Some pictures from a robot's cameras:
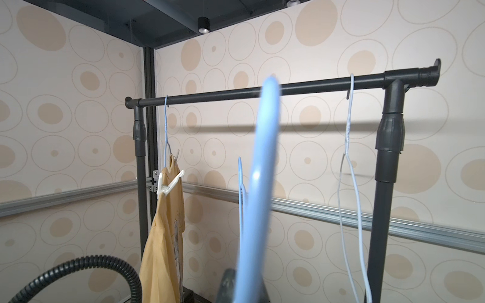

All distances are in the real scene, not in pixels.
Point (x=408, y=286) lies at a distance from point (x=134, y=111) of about 80 cm.
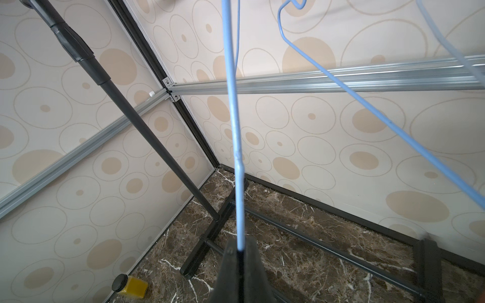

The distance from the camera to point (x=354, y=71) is 27 cm.
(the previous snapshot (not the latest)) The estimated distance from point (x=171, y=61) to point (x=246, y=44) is 34 cm.
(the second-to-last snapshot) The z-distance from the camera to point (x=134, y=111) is 55 cm.
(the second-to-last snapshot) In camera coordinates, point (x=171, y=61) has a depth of 82 cm.
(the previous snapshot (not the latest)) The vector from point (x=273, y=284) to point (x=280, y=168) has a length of 37 cm.
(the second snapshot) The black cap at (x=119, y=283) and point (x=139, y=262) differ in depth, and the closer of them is the black cap at (x=119, y=283).
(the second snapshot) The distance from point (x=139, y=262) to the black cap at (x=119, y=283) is 16 cm.
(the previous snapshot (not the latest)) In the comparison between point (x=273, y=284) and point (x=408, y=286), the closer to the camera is point (x=408, y=286).
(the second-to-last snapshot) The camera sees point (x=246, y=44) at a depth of 65 cm.
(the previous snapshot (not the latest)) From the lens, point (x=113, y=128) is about 77 cm away.
